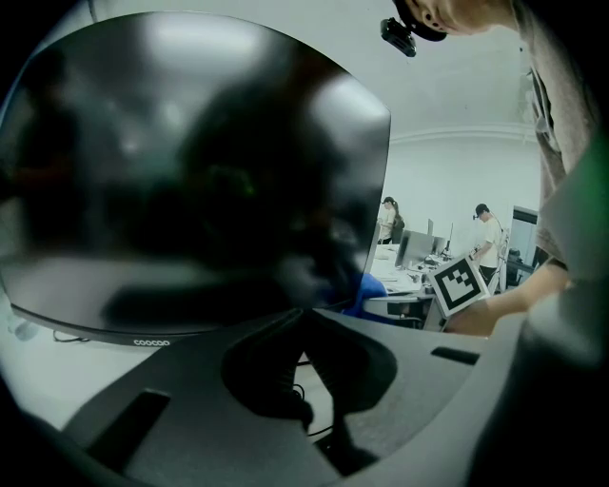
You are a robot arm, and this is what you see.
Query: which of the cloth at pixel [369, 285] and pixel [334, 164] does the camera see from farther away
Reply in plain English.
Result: Checking the cloth at pixel [369, 285] against pixel [334, 164], the farther from the camera turns out to be the cloth at pixel [369, 285].
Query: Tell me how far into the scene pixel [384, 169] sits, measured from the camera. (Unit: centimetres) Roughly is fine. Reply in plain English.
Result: Seen from the camera, pixel [384, 169] lies at a depth of 20 cm.
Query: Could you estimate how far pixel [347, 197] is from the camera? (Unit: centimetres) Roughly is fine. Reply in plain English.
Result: The range from the camera to pixel [347, 197] is 17 cm.
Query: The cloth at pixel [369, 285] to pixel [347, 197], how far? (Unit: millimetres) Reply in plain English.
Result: The distance separating the cloth at pixel [369, 285] and pixel [347, 197] is roughly 179 mm.
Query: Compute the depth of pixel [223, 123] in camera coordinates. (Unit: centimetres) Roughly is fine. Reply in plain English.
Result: Along the camera's viewing axis, pixel [223, 123] is 9 cm out.
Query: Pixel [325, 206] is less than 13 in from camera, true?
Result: yes
